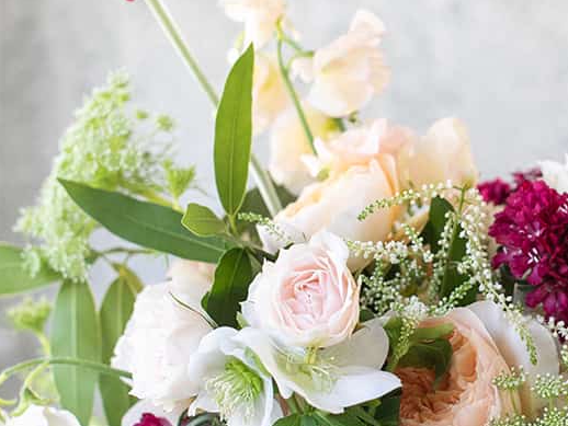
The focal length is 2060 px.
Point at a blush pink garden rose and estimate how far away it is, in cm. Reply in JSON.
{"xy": [468, 394], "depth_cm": 82.9}
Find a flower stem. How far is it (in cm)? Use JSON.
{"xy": [199, 75], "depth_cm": 93.6}
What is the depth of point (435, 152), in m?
0.923
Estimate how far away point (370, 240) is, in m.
0.874
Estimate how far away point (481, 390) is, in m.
0.828
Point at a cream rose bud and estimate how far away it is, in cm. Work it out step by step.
Pixel: (166, 340)
Edges: (152, 409), (184, 261)
Apparent size = √((184 − 152)² + (409 − 261)²) = 151 px
Real size ≈ 6.2 cm
Distance from the camera = focal length × real size ÷ apparent size = 2060 × 6.2 ÷ 151 = 84.6 cm
